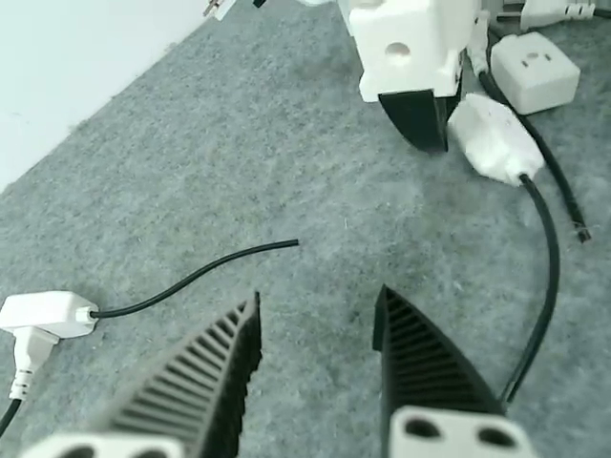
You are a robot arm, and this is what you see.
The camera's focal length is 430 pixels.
The image puts point (x=349, y=286) at a depth of 0.221 metres.
In this image, the depth of point (x=380, y=55) is roughly 0.160 metres.
Point (x=339, y=300) appears at a camera distance of 0.219 metres.
Between point (x=89, y=353) and point (x=361, y=289), the nearer to the camera turns out to be point (x=361, y=289).
Measured from the camera, point (x=460, y=168) is 0.235 metres away.
Point (x=194, y=15) lies at roughly 0.436 metres from the camera.
Straight-line distance, point (x=361, y=289) to point (x=89, y=353): 0.168 metres.
